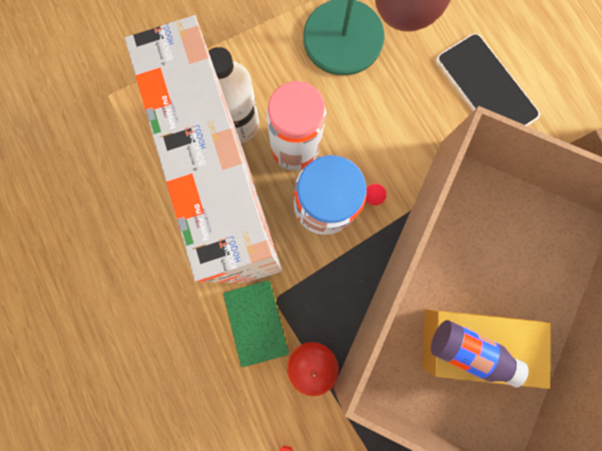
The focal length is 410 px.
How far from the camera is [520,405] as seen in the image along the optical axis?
0.556 m

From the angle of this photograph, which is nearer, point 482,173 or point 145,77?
point 145,77

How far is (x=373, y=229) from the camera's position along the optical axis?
23.17 inches

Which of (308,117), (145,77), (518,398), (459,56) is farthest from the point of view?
(459,56)

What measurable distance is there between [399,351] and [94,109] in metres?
1.448

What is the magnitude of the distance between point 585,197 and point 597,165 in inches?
3.67

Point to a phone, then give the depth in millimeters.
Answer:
[485,80], 616 millimeters

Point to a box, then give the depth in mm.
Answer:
(202,156), 281 mm

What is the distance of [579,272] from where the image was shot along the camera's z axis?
0.584m

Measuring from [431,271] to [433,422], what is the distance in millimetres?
198

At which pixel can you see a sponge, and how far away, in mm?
(255, 323), 537 mm

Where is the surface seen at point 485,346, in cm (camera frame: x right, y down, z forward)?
(20.6, 13.6, 47.2)

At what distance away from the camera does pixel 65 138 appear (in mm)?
1490

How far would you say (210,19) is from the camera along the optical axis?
157.3 cm

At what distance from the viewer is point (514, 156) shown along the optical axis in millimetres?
548

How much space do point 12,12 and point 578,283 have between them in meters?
2.022

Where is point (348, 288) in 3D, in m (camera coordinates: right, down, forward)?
(0.066, 0.088, 0.575)

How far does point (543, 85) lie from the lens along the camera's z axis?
0.626 meters

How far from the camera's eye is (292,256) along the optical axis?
58.0cm

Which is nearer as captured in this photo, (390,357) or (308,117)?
(308,117)
